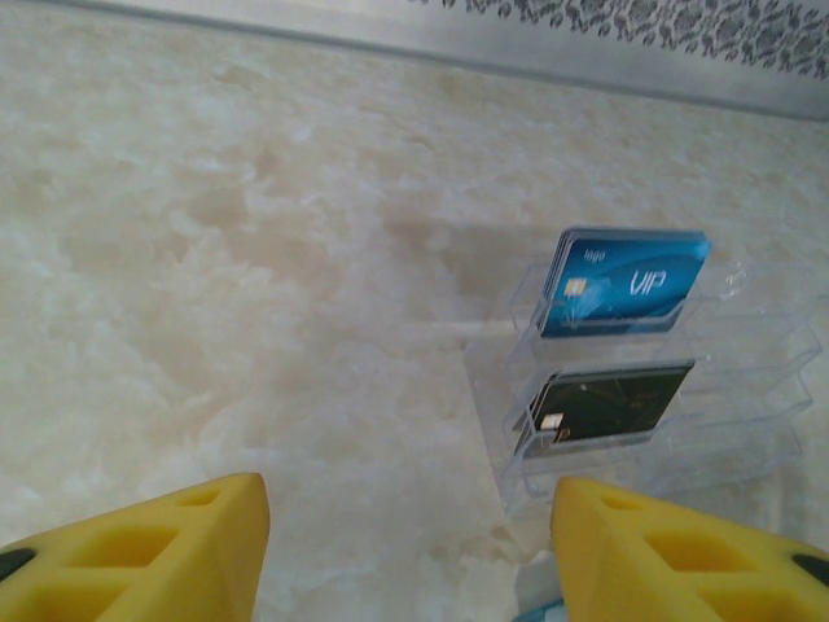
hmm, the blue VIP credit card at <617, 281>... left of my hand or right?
right
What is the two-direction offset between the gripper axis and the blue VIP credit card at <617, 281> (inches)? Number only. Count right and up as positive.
4.1, -1.0
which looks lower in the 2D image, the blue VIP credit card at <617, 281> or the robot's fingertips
the robot's fingertips
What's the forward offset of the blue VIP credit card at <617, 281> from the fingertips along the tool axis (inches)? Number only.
6.6
